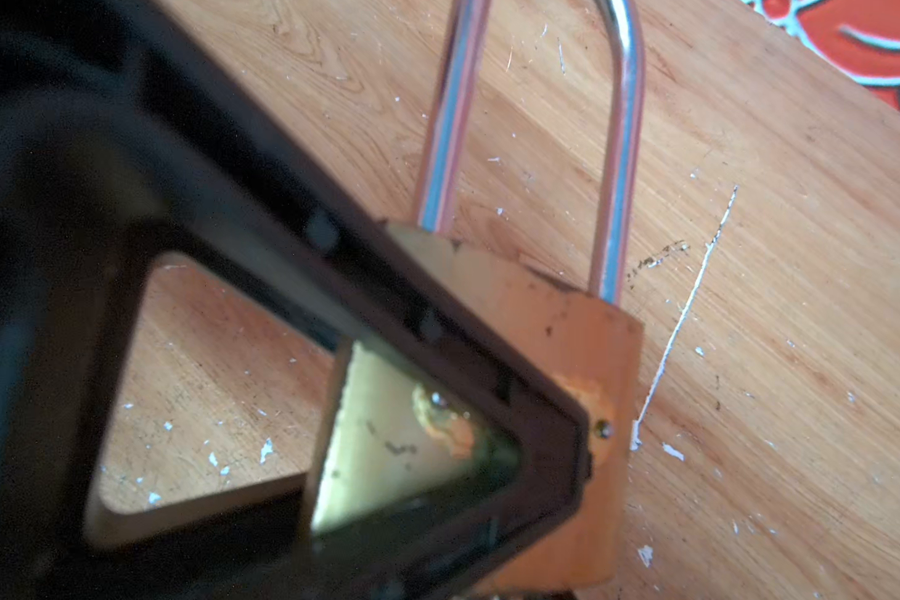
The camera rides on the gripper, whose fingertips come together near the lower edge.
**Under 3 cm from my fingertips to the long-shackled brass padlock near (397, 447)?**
No.

